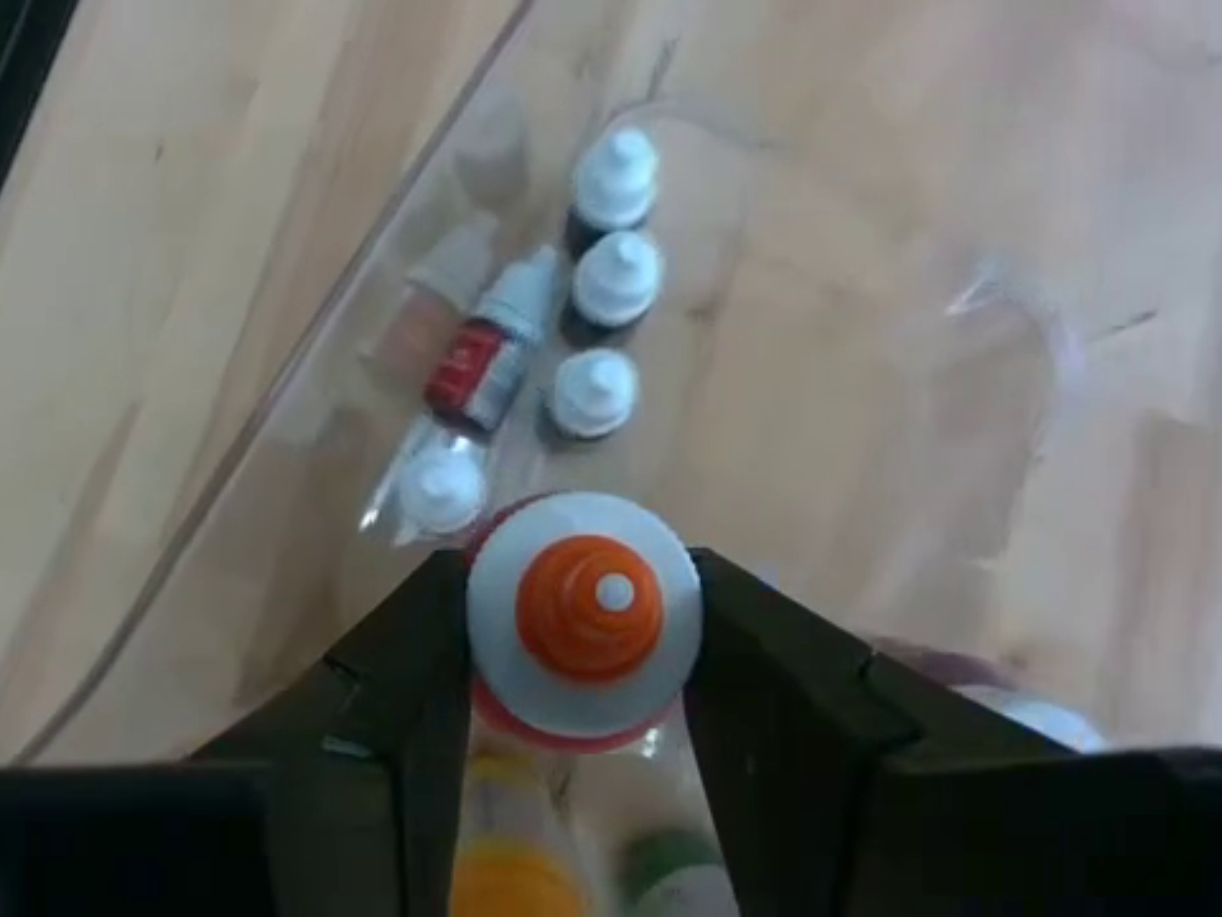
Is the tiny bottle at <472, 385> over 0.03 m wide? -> nope
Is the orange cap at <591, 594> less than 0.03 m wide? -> yep
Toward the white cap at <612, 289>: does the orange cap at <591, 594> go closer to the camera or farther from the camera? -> farther
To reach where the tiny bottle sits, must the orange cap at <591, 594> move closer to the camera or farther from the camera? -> farther
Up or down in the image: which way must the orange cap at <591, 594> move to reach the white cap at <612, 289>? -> up
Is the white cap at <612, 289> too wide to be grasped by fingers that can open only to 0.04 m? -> nope
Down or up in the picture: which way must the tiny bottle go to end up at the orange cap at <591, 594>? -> down
